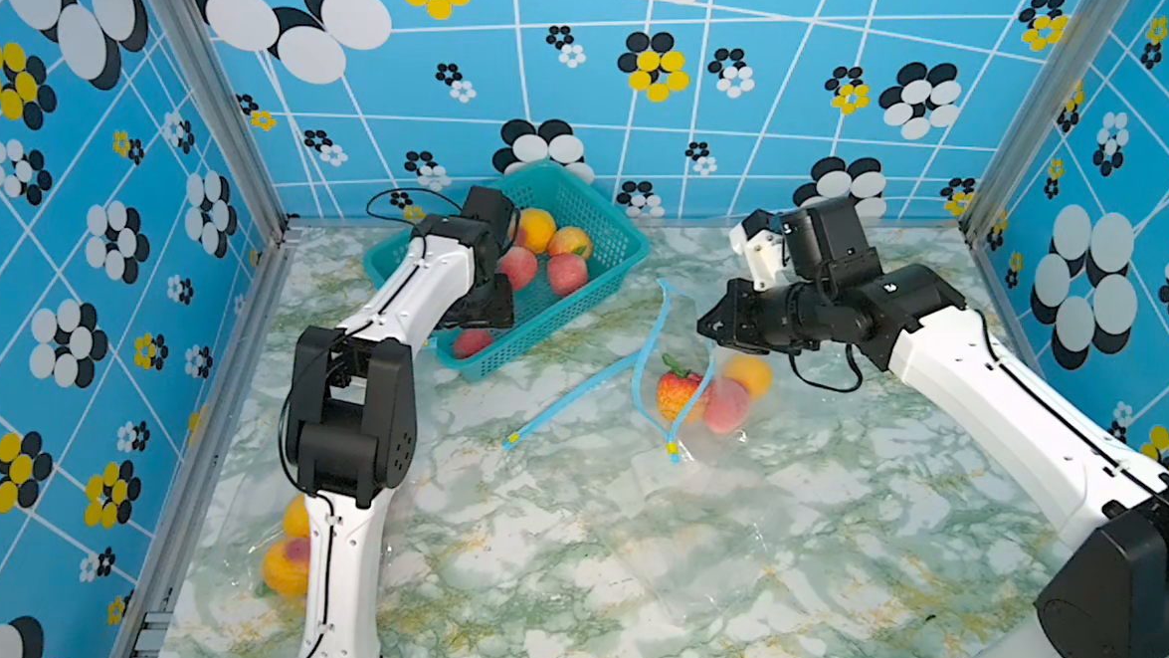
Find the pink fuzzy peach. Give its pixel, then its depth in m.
(729, 405), 0.879 m
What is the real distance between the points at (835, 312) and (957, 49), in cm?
63.7
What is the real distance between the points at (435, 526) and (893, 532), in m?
0.56
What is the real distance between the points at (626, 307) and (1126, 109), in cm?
70.1
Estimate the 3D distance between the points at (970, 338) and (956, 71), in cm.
66.0
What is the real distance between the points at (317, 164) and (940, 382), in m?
0.98
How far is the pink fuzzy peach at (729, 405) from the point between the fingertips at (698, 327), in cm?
12.2
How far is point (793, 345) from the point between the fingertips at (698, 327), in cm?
13.5
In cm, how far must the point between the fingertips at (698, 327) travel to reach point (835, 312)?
23.3
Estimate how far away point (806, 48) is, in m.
1.03
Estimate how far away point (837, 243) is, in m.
0.63
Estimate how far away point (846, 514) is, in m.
0.91
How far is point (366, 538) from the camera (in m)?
0.61
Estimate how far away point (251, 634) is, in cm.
82.8
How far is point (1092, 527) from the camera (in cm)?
44.5
